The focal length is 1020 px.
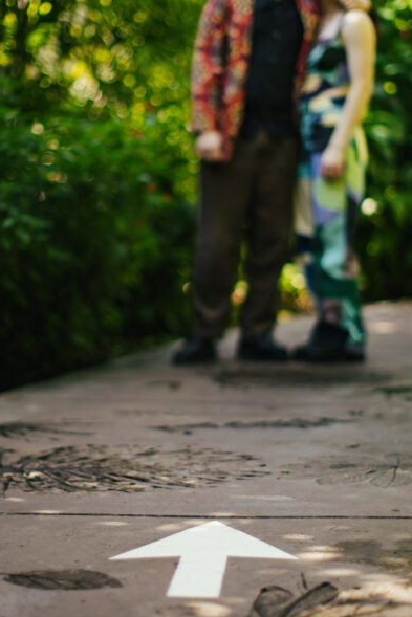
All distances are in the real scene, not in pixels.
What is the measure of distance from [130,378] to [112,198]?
0.93 meters

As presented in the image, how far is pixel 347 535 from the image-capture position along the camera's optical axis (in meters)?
2.12

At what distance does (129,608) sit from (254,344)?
118 inches

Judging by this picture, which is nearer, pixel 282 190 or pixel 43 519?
pixel 43 519

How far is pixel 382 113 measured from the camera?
705 cm

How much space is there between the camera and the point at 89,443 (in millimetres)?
3002

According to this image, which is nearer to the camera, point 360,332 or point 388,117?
point 360,332

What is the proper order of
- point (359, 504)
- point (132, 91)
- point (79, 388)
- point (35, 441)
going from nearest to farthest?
point (359, 504), point (35, 441), point (79, 388), point (132, 91)

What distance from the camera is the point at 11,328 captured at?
4.43 meters

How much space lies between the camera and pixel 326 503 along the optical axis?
237cm

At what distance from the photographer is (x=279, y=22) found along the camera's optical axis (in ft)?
14.8

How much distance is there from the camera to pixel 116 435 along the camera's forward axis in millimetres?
3121

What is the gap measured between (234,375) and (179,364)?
1.33ft

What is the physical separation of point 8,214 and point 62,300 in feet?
2.45

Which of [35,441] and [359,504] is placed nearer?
[359,504]

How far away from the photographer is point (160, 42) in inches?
249

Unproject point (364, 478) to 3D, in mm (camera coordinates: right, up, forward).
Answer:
(400, -430, 2602)

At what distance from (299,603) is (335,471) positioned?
0.94 m

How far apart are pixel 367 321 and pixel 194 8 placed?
2.27 meters

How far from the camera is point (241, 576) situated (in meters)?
1.89

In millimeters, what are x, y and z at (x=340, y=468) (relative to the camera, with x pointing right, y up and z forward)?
(352, -421, 2698)

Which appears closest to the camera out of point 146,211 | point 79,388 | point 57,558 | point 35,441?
point 57,558

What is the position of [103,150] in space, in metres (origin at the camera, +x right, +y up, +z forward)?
(-0.46, 0.71, 4.54)
